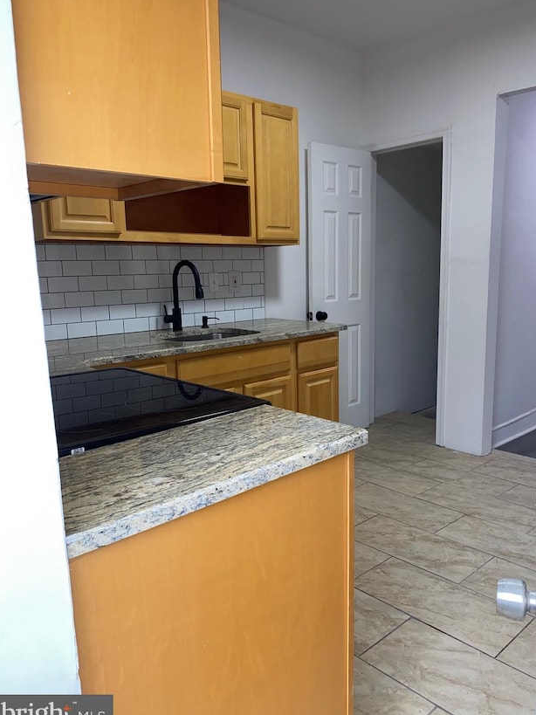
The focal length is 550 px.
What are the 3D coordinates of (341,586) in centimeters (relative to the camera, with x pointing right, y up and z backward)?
(16, -50, -121)

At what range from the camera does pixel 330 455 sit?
109 cm

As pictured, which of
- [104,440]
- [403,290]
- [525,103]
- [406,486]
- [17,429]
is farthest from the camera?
[403,290]

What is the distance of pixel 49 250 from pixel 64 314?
13.5 inches

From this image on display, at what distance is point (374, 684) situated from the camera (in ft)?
5.67

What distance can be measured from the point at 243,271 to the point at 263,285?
0.19 m

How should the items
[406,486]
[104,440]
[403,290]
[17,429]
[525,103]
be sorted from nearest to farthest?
[17,429], [104,440], [406,486], [525,103], [403,290]

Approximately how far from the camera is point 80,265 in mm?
3013

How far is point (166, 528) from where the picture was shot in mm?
884

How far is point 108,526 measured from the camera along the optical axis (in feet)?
2.60

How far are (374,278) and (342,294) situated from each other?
507 millimetres

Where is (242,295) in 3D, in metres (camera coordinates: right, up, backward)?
(-0.17, 0.42, -3.73)

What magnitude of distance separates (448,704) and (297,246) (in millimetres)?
2986

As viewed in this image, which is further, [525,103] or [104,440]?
[525,103]

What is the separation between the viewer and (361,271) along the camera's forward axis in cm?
428

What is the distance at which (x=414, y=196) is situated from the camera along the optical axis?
4874 millimetres

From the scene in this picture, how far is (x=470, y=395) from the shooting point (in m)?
3.76

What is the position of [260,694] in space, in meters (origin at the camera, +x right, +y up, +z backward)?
(-0.01, -0.65, -1.06)

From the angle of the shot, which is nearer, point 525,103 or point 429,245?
point 525,103

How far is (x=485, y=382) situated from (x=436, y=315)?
5.59ft

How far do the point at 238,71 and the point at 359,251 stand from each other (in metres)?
1.53

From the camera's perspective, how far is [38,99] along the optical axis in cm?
71
